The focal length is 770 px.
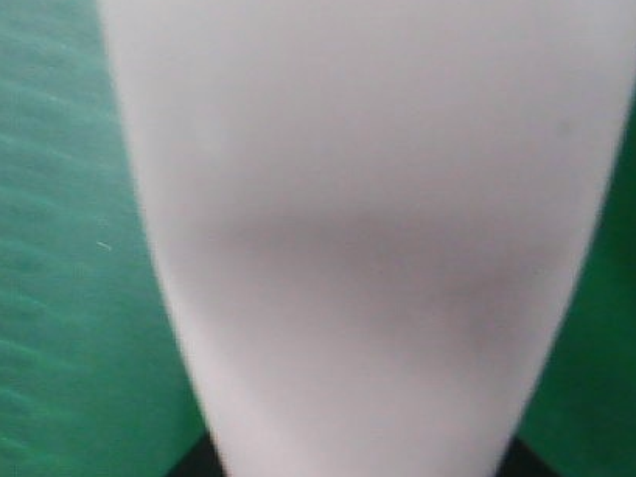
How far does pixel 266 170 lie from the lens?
0.072 meters

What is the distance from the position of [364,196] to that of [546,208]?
0.80 inches

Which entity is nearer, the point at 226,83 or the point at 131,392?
the point at 226,83

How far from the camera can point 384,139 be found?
7.0 centimetres

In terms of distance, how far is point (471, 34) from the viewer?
0.223 feet

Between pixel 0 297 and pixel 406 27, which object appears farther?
pixel 0 297

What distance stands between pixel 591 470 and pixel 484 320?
0.759ft

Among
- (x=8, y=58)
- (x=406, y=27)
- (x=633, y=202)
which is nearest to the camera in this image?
(x=406, y=27)

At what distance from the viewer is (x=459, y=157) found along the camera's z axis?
7.2 centimetres

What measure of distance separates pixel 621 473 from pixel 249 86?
0.845ft

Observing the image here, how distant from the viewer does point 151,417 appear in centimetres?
30.5

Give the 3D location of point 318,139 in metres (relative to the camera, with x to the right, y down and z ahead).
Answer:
(0.000, -0.009, 0.070)

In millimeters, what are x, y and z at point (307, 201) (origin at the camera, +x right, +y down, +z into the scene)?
(-1, -4, 72)

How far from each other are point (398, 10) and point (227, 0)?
15mm

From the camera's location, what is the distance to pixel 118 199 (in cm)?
29.5

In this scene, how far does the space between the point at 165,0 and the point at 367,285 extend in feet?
0.104

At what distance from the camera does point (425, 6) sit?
6.6 centimetres

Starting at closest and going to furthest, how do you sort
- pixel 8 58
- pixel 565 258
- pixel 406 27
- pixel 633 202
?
pixel 406 27, pixel 565 258, pixel 633 202, pixel 8 58

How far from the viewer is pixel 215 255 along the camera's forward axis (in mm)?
74

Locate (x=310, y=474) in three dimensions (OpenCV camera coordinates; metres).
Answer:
(-0.001, 0.024, 0.077)

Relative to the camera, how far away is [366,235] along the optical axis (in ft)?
0.237
